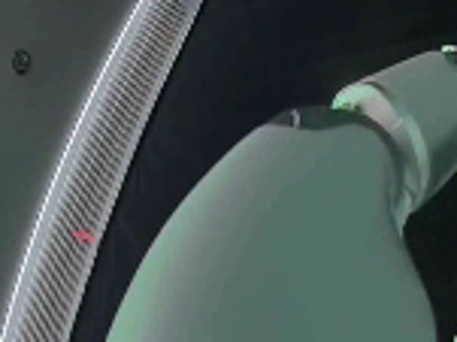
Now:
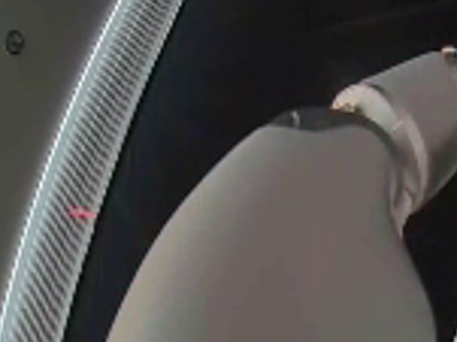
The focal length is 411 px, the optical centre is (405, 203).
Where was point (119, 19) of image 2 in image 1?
[127, 42]
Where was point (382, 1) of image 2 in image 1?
[391, 34]
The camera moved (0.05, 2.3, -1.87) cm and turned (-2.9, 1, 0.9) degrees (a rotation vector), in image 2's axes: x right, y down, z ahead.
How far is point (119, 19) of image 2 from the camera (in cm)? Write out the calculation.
Same point in image 1: (127, 42)
Lens distortion: too large to triangulate
Depth by eye ≈ 142.3 cm
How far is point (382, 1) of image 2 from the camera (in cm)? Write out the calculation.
Same point in image 1: (391, 34)
Lens distortion: too large to triangulate
Depth by eye ≈ 101.6 cm
